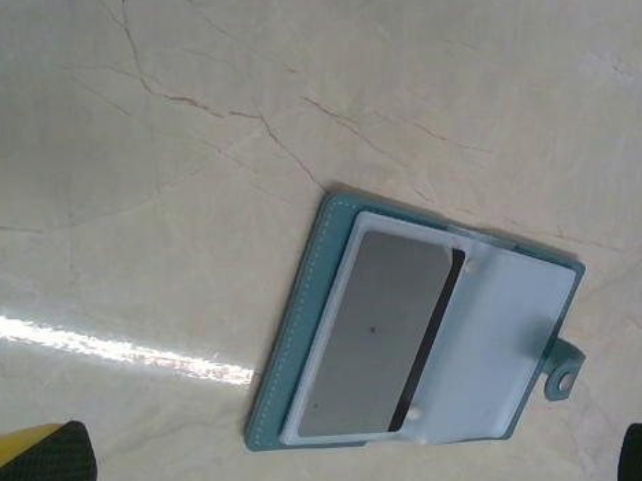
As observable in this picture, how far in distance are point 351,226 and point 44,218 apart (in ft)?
0.316

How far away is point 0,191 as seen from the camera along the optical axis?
0.145 metres

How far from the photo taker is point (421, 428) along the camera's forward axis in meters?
0.242

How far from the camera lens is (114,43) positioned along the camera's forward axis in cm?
14.6

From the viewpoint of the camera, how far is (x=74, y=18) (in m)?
0.140

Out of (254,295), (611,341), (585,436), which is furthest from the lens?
(585,436)

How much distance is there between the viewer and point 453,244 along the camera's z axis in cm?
21.6

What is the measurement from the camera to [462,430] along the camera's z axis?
256 mm

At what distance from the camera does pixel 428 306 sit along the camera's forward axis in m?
0.218

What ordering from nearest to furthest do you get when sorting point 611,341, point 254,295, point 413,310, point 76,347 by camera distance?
point 76,347 → point 254,295 → point 413,310 → point 611,341

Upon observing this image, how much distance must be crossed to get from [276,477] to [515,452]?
0.156 meters

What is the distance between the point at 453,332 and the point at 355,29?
0.428 feet

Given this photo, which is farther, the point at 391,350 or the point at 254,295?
the point at 391,350

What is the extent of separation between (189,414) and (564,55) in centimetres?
20.6

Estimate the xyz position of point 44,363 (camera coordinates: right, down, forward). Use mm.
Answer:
(-83, 37, 165)

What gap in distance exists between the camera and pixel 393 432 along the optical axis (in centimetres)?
23.3

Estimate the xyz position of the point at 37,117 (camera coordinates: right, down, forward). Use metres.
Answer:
(-0.073, -0.032, 0.143)

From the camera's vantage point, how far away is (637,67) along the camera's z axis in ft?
0.800

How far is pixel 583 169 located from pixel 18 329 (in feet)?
0.783

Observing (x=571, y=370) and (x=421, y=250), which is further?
(x=571, y=370)

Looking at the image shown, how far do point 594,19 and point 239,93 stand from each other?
15.9cm

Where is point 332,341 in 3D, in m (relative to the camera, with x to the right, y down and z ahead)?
(0.005, 0.038, 0.201)

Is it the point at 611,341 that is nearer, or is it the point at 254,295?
the point at 254,295
